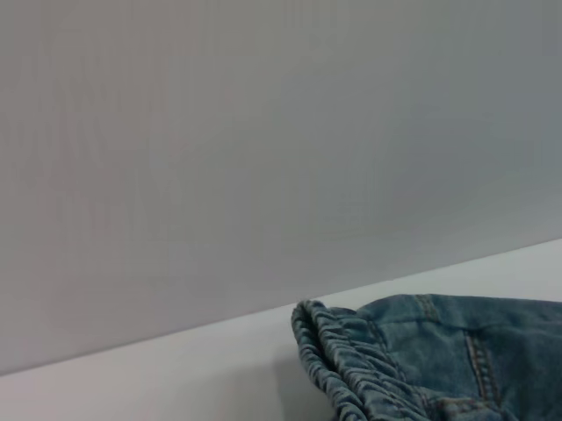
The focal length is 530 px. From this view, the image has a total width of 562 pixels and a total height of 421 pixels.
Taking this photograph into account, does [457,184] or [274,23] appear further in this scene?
[457,184]

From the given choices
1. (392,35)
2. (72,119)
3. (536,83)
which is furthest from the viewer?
(536,83)

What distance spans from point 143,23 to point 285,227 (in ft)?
0.48

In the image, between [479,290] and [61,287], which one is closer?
[61,287]

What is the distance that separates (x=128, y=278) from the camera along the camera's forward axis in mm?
300

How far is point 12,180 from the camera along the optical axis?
245mm

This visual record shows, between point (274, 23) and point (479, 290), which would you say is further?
point (479, 290)

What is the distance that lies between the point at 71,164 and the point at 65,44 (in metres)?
0.06

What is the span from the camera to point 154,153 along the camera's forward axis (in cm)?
26.5

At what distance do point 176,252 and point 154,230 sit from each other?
0.02 metres

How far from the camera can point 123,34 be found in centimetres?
23.1

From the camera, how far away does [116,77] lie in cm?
23.9

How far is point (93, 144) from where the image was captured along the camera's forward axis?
0.823ft

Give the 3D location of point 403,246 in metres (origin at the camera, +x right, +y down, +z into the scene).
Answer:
(0.091, 0.024, 0.381)

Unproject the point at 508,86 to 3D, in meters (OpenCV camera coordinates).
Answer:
(0.147, -0.080, 0.340)

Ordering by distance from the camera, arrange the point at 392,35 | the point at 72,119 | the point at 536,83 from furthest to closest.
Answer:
the point at 536,83
the point at 392,35
the point at 72,119

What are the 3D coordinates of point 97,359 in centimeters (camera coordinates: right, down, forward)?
(-10.5, 8.7, 31.8)

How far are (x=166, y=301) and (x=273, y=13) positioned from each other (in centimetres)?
17.4

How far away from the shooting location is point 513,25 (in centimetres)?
31.7

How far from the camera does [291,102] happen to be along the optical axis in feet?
0.92

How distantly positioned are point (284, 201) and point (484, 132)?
144 mm

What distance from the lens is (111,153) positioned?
256 millimetres

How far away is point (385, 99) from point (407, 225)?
0.10m
